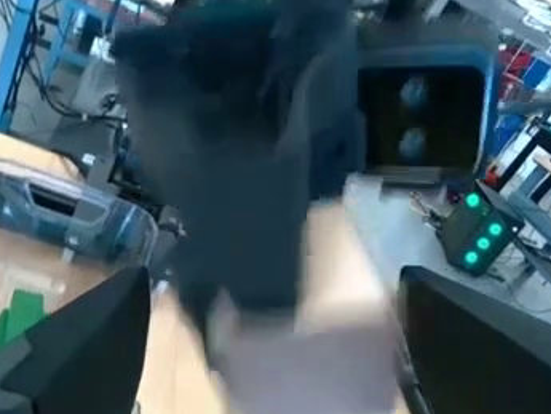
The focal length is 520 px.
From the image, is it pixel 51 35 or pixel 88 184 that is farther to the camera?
pixel 51 35

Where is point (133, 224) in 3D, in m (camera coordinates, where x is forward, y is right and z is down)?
(0.505, -0.143, 0.018)

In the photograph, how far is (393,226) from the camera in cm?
368.9

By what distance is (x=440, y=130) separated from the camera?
18.4 cm

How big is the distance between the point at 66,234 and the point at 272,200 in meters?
0.463

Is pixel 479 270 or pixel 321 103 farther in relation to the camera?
pixel 479 270

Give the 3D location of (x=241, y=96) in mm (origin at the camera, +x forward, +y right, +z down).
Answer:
(129, -9, -28)

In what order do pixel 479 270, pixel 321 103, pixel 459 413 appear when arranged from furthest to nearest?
pixel 479 270
pixel 321 103
pixel 459 413

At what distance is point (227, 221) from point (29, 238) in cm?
46.8

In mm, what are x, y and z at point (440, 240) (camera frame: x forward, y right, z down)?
(3902, 1199, 246)

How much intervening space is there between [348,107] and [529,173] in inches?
174.60

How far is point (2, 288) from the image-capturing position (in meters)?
0.446

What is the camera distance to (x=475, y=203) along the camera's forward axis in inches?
149.98

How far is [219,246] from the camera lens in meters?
0.104

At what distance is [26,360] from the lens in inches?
2.49

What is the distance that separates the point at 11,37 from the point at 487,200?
10.363ft

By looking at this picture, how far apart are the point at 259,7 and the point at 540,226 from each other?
4112 millimetres

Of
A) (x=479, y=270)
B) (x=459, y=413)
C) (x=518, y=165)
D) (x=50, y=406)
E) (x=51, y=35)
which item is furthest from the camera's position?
(x=518, y=165)

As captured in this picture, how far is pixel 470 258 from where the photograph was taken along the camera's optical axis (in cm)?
364.8

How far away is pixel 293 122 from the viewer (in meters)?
0.118

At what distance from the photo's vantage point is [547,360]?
6.9cm

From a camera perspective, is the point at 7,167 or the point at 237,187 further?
the point at 7,167

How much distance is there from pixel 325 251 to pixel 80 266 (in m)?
0.465
